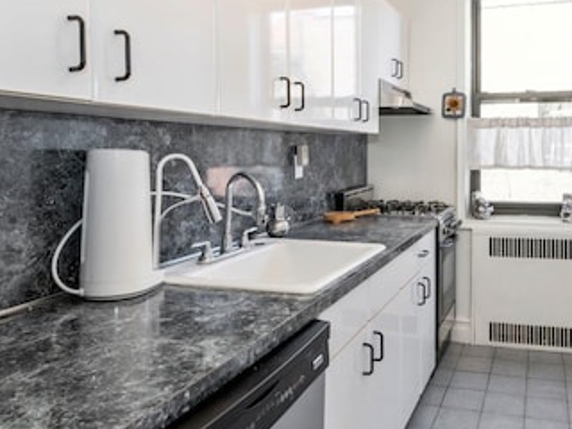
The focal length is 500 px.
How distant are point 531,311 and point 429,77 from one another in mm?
1679

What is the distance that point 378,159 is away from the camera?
3468mm

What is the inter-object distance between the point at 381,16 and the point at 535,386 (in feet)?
7.33

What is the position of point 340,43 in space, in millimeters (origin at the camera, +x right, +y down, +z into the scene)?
(252, -782, 2236)

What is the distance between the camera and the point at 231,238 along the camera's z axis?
2.05 metres

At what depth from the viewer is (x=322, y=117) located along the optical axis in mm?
2096

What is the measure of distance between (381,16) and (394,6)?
587 mm

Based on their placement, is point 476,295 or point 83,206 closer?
point 83,206

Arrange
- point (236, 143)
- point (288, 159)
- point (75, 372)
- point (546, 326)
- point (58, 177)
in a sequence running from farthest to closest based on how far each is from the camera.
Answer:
point (546, 326) → point (288, 159) → point (236, 143) → point (58, 177) → point (75, 372)

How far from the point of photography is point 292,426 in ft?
3.71

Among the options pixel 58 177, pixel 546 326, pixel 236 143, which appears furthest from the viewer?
pixel 546 326

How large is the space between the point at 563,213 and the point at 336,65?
1863 millimetres

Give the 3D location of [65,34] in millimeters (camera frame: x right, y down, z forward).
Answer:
(-414, -354, 1067)

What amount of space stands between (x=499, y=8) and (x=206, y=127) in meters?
2.37

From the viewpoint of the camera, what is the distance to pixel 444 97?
10.4ft

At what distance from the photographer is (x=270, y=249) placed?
6.74 ft

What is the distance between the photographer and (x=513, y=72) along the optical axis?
312 cm

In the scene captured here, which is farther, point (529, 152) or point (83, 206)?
point (529, 152)

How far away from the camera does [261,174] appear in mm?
2299

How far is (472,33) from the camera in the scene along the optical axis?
3.22 m

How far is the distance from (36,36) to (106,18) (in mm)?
163

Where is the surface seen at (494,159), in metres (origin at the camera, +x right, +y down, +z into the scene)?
(1.38, -0.36, 3.11)

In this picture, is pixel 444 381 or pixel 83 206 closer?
pixel 83 206
